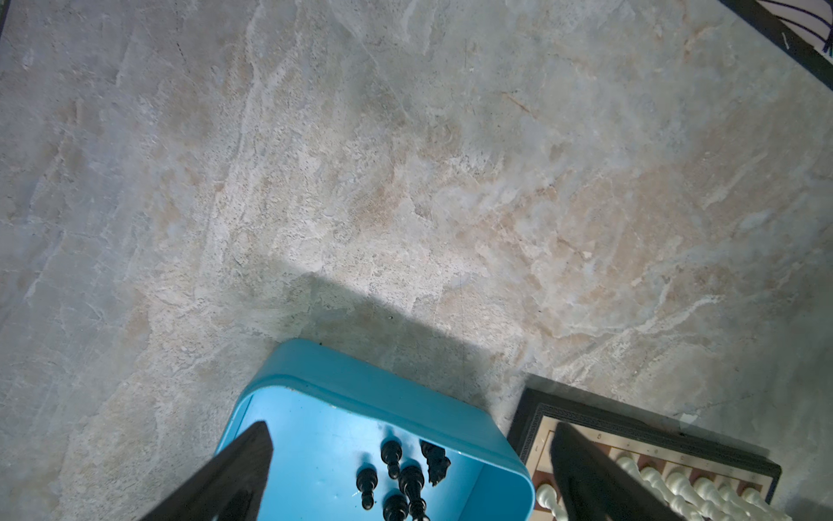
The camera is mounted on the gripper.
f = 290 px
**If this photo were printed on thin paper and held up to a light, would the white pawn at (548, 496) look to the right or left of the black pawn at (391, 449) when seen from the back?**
left

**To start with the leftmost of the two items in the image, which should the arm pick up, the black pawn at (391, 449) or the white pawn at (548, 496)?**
the black pawn

